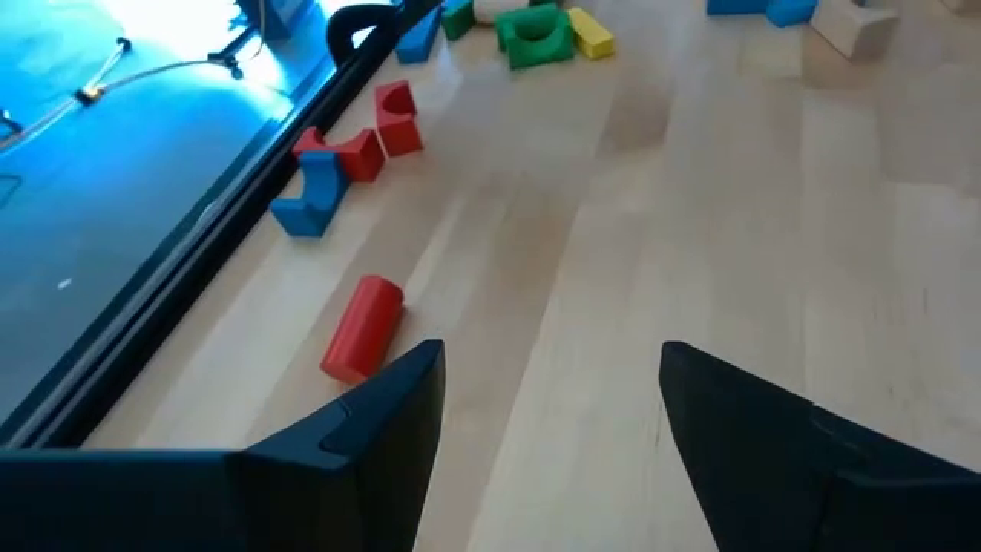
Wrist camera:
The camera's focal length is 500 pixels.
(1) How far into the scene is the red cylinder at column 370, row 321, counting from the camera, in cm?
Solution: 28.0 cm.
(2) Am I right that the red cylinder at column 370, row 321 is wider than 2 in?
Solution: No.
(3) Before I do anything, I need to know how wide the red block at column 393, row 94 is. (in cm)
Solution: 2.9 cm.
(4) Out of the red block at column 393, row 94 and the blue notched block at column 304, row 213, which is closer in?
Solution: The blue notched block.
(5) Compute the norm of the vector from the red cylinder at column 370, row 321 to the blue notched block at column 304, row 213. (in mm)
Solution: 112 mm.
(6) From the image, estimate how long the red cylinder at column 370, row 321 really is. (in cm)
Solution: 6.3 cm.
